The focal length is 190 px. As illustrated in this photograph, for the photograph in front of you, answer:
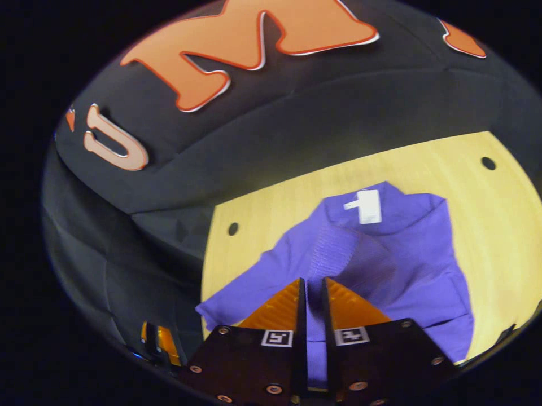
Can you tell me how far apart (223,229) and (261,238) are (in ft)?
0.604

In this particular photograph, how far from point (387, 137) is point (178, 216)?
0.819m

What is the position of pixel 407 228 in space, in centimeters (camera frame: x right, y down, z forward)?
(27.8, 6.0, 29.1)

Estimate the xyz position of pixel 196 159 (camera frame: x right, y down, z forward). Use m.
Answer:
(-0.192, -0.121, 0.415)

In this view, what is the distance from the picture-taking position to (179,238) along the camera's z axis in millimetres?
796

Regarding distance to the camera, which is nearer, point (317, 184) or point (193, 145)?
point (193, 145)

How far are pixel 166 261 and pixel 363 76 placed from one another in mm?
1109

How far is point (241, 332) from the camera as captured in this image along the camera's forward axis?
2.50 inches

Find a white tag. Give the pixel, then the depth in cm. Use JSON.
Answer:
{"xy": [366, 206], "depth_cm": 37.6}

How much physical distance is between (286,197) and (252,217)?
0.134 metres

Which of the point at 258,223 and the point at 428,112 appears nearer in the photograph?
the point at 428,112

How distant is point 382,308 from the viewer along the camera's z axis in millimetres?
224

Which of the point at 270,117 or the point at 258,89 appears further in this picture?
the point at 270,117

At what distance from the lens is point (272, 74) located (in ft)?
0.701

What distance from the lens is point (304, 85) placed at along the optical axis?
0.236m

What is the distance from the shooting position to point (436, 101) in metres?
0.193

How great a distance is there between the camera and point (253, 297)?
0.423 m

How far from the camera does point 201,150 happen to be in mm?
387
